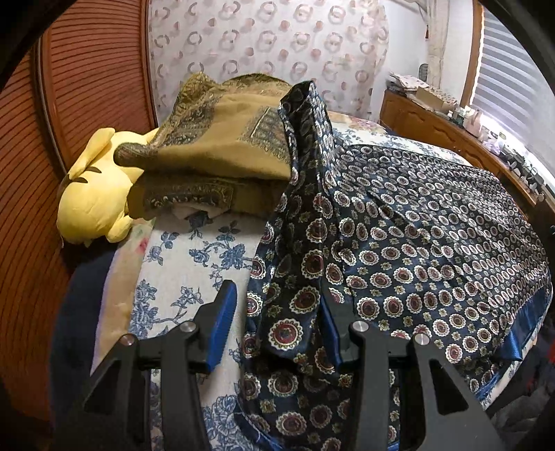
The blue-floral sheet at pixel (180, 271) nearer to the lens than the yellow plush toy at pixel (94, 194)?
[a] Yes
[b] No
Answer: [a]
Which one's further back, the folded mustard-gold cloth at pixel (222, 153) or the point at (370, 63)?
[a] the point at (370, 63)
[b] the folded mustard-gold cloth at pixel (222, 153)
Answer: [a]
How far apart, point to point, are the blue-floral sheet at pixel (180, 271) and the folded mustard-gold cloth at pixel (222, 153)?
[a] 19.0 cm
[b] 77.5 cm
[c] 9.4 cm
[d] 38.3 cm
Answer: [c]
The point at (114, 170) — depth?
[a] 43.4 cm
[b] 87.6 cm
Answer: [a]
